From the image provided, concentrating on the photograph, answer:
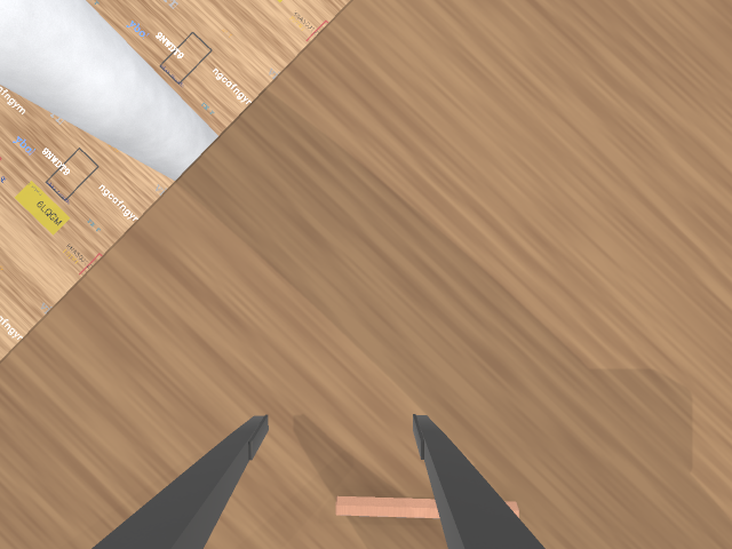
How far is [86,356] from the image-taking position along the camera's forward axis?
0.650ft

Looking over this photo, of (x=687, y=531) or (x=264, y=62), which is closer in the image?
(x=687, y=531)

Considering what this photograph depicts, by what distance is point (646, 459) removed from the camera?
0.197 meters

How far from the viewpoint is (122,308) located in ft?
0.652

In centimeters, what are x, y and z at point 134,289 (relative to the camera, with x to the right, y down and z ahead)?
(-11.0, 0.7, 19.9)

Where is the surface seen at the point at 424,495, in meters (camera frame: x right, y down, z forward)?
(0.028, 0.103, 0.196)

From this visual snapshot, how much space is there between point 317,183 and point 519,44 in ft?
0.389

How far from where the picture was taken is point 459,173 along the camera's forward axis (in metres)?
0.200

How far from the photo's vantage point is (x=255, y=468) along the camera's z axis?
0.645 ft

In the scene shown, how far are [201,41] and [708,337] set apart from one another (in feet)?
3.018

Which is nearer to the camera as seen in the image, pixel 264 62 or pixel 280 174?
pixel 280 174

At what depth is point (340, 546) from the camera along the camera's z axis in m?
0.196

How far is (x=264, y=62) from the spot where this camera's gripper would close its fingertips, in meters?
0.820

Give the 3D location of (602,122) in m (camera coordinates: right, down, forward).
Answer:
(0.113, -0.073, 0.201)

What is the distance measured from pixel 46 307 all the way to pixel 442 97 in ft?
2.936

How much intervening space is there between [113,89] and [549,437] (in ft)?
1.322

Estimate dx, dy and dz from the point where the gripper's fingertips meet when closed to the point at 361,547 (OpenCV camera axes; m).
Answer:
(0.009, 0.067, 0.024)

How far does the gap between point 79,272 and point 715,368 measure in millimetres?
937

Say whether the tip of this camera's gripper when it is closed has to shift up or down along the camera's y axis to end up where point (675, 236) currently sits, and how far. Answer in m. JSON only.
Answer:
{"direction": "up", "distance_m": 0.079}

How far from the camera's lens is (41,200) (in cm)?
80.8

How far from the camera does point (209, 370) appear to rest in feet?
0.649

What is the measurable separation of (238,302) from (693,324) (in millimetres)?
216

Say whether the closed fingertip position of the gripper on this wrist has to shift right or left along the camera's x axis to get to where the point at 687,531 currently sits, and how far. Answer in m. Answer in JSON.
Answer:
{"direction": "right", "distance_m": 0.161}

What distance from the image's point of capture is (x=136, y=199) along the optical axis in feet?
2.650
